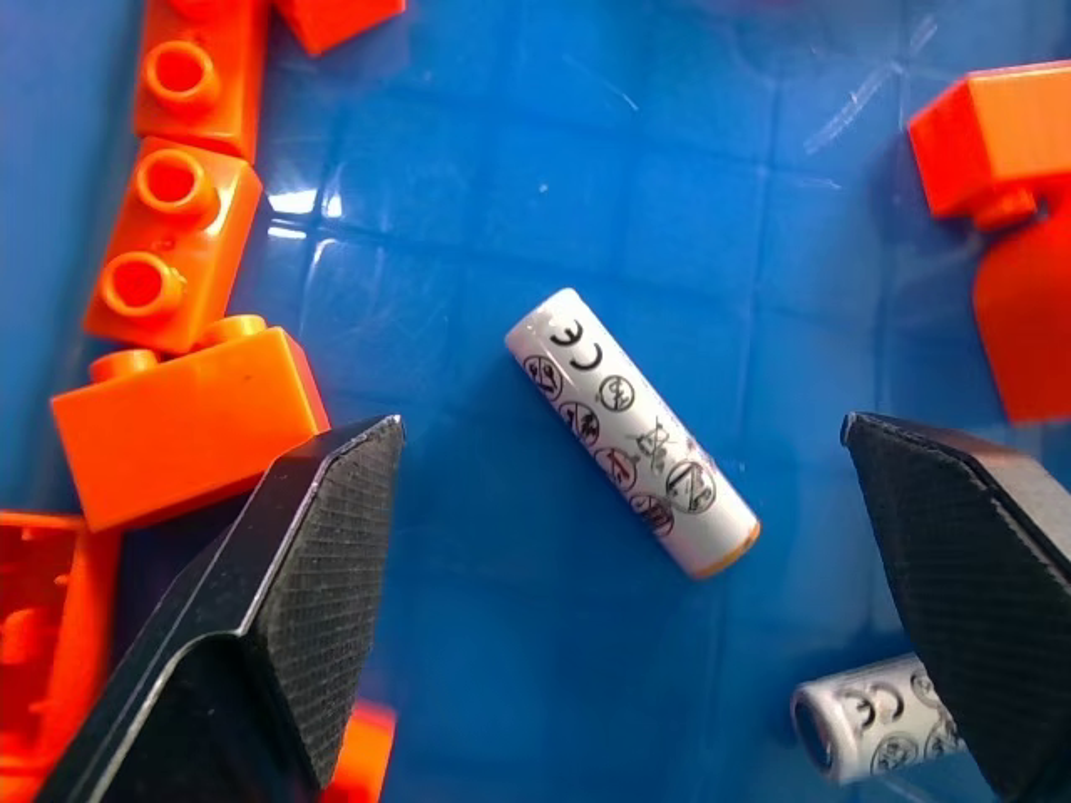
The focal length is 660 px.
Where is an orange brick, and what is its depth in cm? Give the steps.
Position in the image: (164, 439)
Edge pixels: (170, 361), (216, 499)
Apparent span = √((216 − 170)² + (499 − 361)²) = 145 px
True span ≈ 2.1 cm
Distance from the camera = focal length × true span ÷ apparent span = 660 × 2.1 ÷ 145 = 9.6 cm
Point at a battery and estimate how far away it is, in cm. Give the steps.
Position in the image: (671, 484)
Edge pixels: (532, 313), (734, 561)
Apparent span = √((734 − 532)² + (561 − 313)²) = 320 px
True span ≈ 5.2 cm
Distance from the camera = focal length × true span ÷ apparent span = 660 × 5.2 ÷ 320 = 10.7 cm
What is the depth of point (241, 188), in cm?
11.0
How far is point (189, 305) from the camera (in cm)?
10.2
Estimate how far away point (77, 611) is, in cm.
9.3
